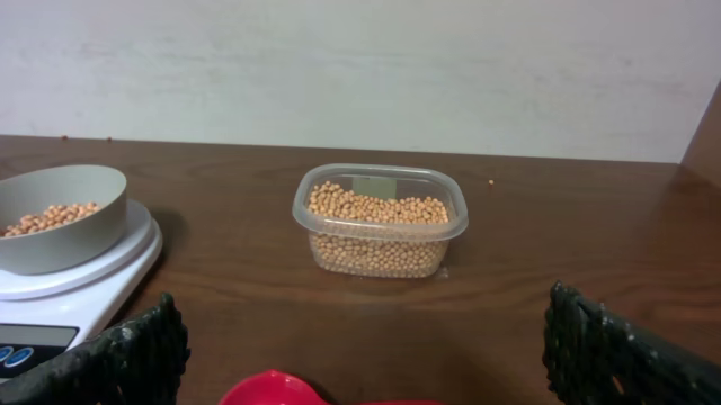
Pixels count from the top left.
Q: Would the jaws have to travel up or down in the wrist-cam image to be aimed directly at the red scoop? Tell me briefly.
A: Down from the camera's view.
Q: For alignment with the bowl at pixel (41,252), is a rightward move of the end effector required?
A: No.
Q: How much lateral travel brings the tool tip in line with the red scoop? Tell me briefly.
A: 0.05 metres to the left, approximately.
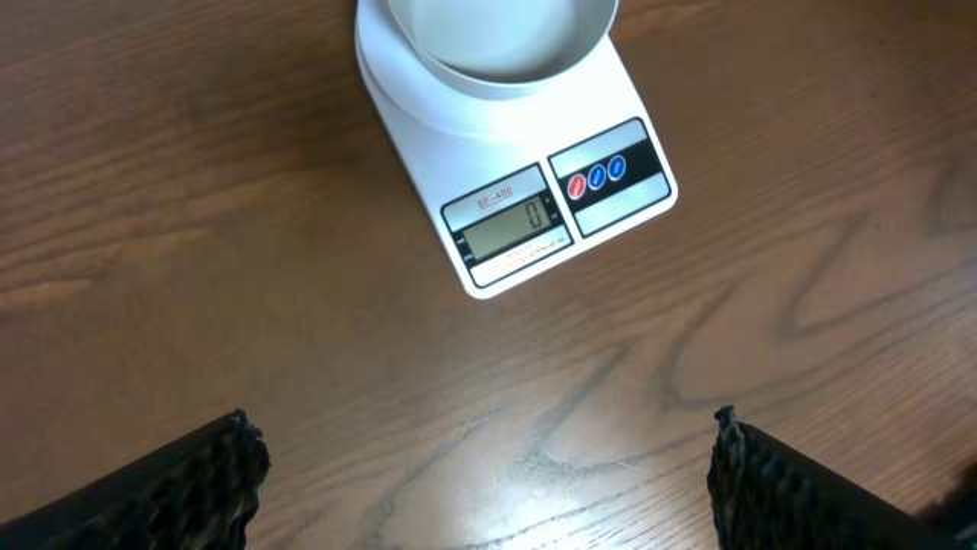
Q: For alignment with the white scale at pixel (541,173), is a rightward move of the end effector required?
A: Yes.
